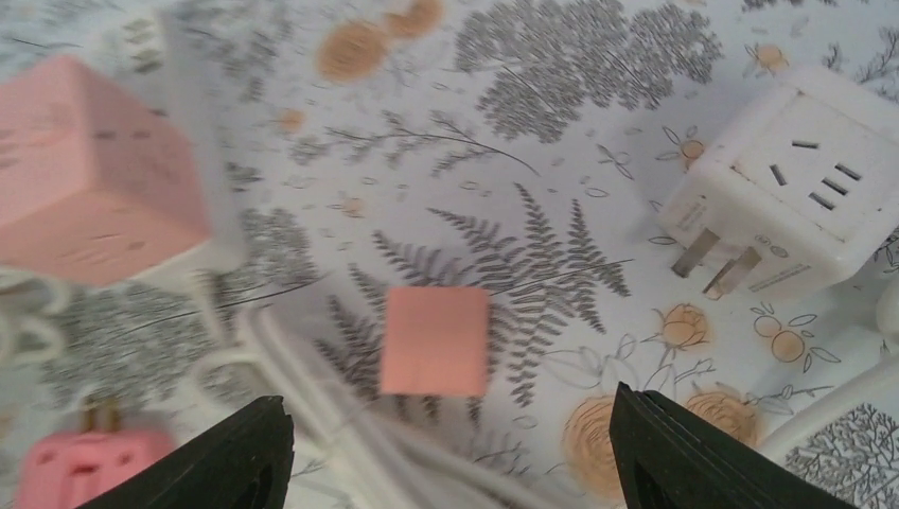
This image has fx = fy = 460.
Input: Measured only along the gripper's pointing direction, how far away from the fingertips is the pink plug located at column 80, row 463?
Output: 65 mm
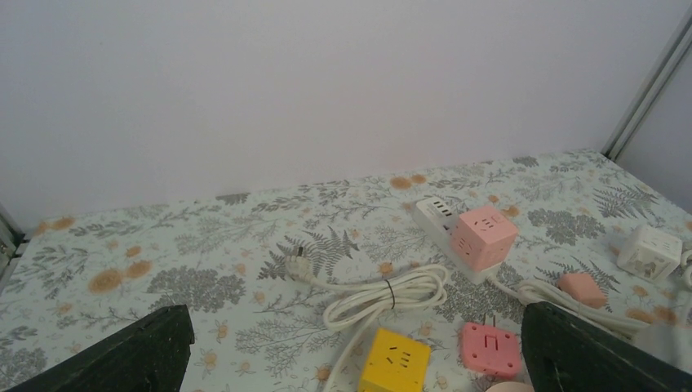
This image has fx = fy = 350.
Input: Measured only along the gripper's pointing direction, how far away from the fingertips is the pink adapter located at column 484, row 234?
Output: 322 mm
